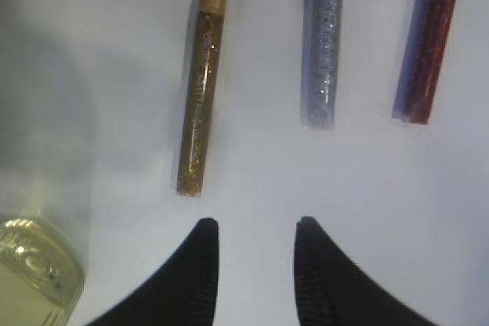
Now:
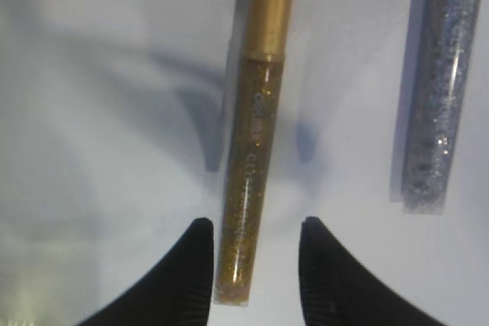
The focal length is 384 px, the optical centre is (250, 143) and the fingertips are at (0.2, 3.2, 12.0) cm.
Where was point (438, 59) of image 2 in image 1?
[319, 18]
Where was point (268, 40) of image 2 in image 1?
[214, 0]
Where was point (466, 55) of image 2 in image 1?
[336, 16]
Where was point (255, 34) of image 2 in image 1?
out of view
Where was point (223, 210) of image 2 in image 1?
[184, 117]
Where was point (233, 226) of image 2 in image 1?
[190, 129]
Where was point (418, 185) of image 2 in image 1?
[315, 107]
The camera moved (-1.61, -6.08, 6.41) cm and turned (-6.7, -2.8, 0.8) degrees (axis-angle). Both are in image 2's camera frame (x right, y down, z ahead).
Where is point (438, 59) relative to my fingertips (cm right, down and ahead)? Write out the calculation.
In image 1: (319, 18)
Lens distortion: small
With the camera's turn undone = (319, 18) rotated by (6.7, 2.8, -0.8) degrees = (340, -37)
Parallax in x = 340 - 438 = -98 px
Pixels from centre = 340 - 250 = 90 px
Depth = (focal length * move right - pixels from centre * move ahead) / parallax = (384 * (-1.61) - 90 * 6.41) / (-98) = (-618.24 - 576.9) / (-98) = -1195.14 / (-98) = 12.2 cm
Right of the camera = (x - centre x) * depth / focal length = (438 - 250) * 12.2 / 384 = 6.0 cm
Down from the camera = (y - centre y) * depth / focal length = (59 - 143) * 12.2 / 384 = -2.7 cm
From the fingertips = (right, down, depth) - fingertips = (6.0, -2.7, 12.2) - (0.2, 3.2, 12.0) = (5.8, -5.9, 0.2) cm
Between the fingers? no
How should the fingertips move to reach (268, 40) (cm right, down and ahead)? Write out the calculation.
In image 1: (214, 0)
Lens distortion: small
With the camera's turn undone = (214, 0) rotated by (6.7, 2.8, -0.8) degrees = (229, -53)
Parallax in y = -53 - 40 = -93 px
Pixels from centre = -53 - 143 = -196 px
Depth = (focal length * move down - pixels from centre * move ahead) / parallax = (384 * (-6.08) - (-196) * 6.41) / (-93) = (-2334.72 - (-1256.36)) / (-93) = -1078.36 / (-93) = 11.6 cm
Right of the camera = (x - centre x) * depth / focal length = (268 - 250) * 11.6 / 384 = 0.5 cm
Down from the camera = (y - centre y) * depth / focal length = (40 - 143) * 11.6 / 384 = -3.1 cm
From the fingertips = (right, down, depth) - fingertips = (0.5, -3.1, 11.6) - (0.2, 3.2, 12.0) = (0.3, -6.3, -0.4) cm
Between the fingers? no
